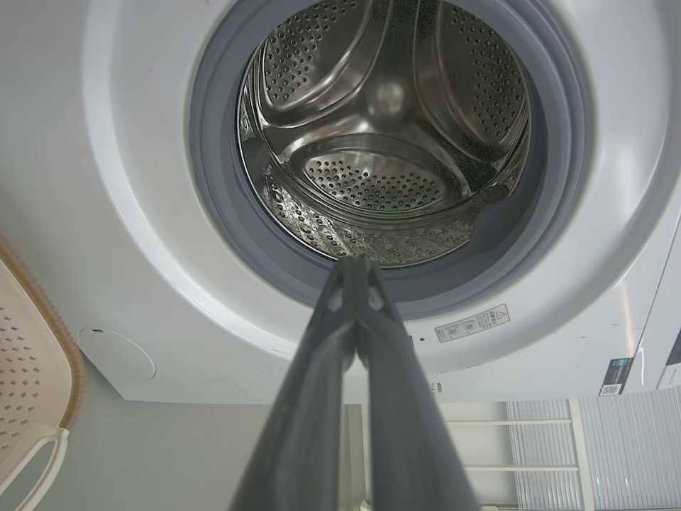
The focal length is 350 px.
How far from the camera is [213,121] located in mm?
311

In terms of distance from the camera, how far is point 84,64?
28.0cm

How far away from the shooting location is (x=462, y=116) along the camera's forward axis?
0.617 meters

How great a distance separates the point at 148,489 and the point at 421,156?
2.588 feet

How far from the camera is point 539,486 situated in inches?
78.91

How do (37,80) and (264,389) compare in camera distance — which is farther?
(264,389)

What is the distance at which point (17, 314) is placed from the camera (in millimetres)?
360

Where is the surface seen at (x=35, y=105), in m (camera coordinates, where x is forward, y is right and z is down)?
(0.306, -0.267, -0.131)

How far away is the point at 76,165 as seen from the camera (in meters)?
0.334

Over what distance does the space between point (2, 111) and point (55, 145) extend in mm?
54

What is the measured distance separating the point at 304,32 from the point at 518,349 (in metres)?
0.591

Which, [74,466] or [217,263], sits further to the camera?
[74,466]

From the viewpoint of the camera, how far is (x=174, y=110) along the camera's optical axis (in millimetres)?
311

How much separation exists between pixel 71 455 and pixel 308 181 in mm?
593

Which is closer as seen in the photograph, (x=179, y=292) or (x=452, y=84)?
(x=179, y=292)

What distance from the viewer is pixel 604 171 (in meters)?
0.276

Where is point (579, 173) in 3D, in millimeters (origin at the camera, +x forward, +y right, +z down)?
(281, 203, -69)

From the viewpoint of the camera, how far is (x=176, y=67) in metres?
0.290

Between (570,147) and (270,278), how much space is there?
0.315m

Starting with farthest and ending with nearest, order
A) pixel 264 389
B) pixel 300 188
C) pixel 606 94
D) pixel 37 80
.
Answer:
1. pixel 300 188
2. pixel 264 389
3. pixel 37 80
4. pixel 606 94

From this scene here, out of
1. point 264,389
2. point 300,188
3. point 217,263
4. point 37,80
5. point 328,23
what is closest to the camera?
point 37,80

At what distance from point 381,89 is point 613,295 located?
0.493m

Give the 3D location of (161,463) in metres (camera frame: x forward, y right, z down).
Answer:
(0.667, -0.332, 0.385)
